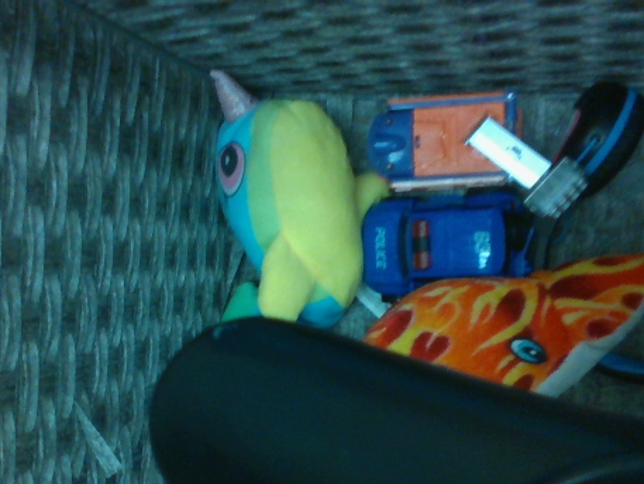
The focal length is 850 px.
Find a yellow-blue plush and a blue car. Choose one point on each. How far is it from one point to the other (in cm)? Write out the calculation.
Yellow-blue plush: at (296, 212), depth ≈ 51.8 cm
Blue car: at (441, 246), depth ≈ 50.8 cm
Difference in the image plane ≈ 8.8 cm
Depth difference = 51.8 - 50.8 = 1.0 cm
Distance = sqrt(difference in the image plane^2 + depth difference^2) = sqrt(8.8^2 + 1.0^2) = 8.9 cm
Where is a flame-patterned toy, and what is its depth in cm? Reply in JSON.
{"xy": [506, 330], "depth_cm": 46.3}
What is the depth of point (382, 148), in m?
0.522
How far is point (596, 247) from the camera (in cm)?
53.1
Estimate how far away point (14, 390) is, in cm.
37.5
